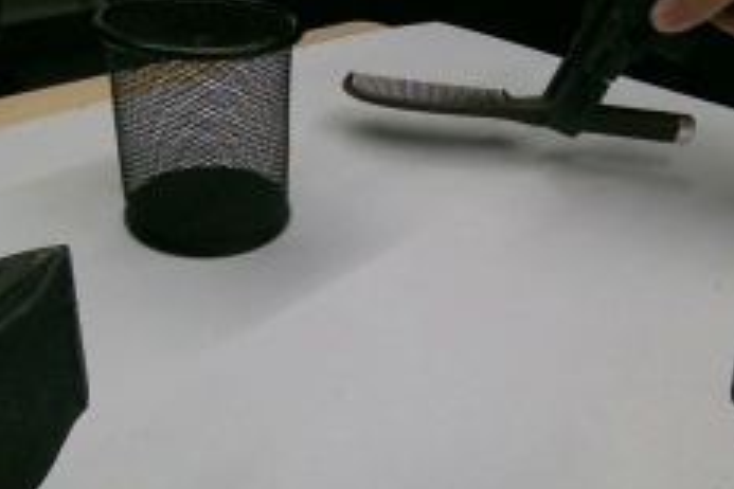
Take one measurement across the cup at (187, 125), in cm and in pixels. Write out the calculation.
Real size ~ 7.4 cm
Edge pixels: (115, 125), (287, 125)
Size in pixels = 287 - 115 = 172 px
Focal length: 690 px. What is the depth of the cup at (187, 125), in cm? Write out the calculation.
Depth = focal length * real size / size in pixels = 690 * 7.4 / 172 = 29.7 cm
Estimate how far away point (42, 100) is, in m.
0.514
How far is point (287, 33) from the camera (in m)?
0.292
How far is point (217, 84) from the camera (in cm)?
27.9
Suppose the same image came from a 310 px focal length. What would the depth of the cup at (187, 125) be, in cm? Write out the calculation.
Depth = focal length * real size / size in pixels = 310 * 7.4 / 172 = 13.3 cm
